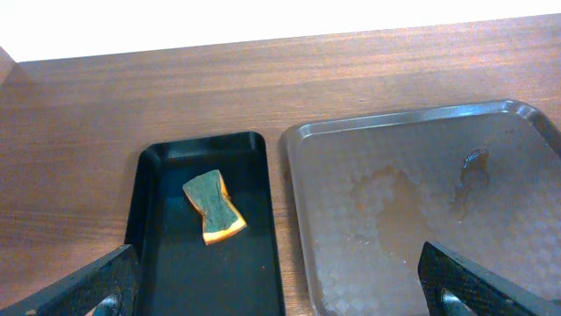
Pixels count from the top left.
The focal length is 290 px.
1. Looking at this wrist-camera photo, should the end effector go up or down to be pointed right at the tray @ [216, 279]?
Move down in the image.
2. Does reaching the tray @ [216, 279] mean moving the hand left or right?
I'm going with left.
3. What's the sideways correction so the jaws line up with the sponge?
Approximately 10.4 cm to the left.
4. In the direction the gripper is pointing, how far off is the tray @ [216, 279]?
Roughly 17.8 cm.
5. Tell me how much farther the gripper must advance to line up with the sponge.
Approximately 26.0 cm.
